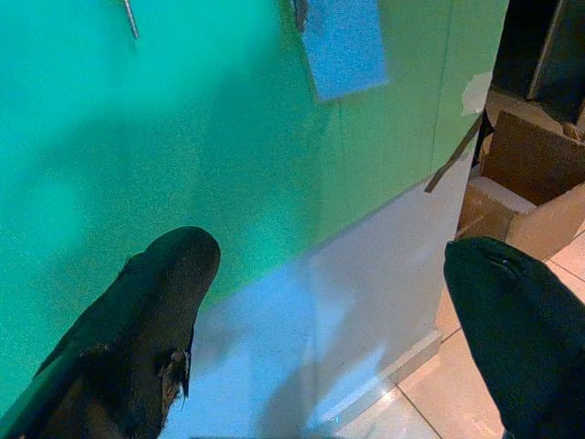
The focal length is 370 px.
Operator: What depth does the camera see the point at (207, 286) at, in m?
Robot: Its depth is about 0.098 m.
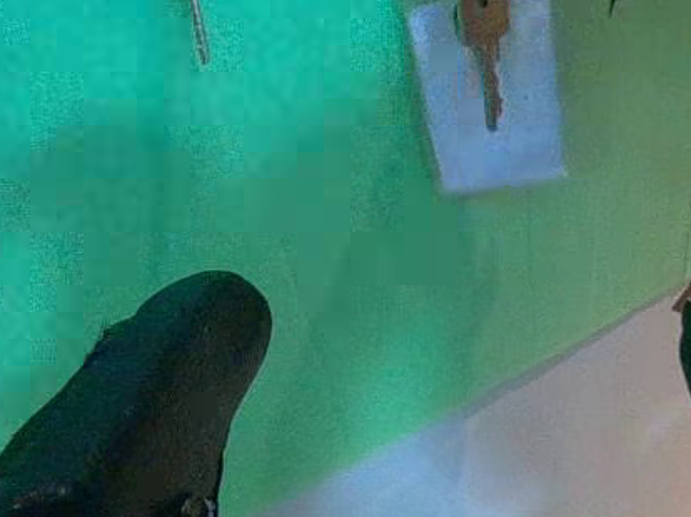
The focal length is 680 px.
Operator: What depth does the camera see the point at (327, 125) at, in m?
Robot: Its depth is about 0.247 m.
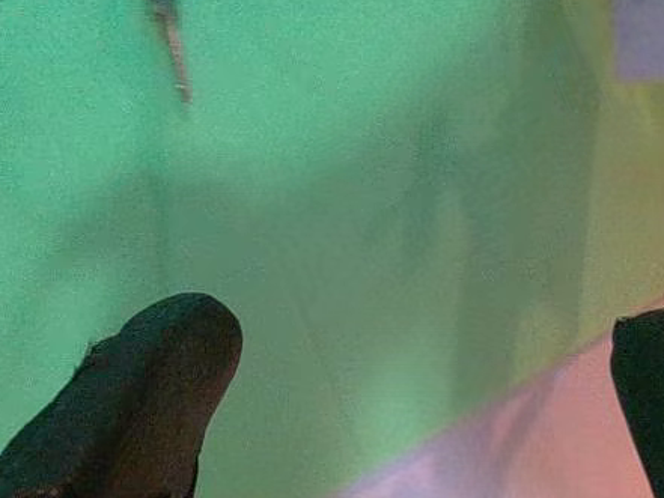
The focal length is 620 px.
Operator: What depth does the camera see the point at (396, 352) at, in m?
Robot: Its depth is about 0.295 m.
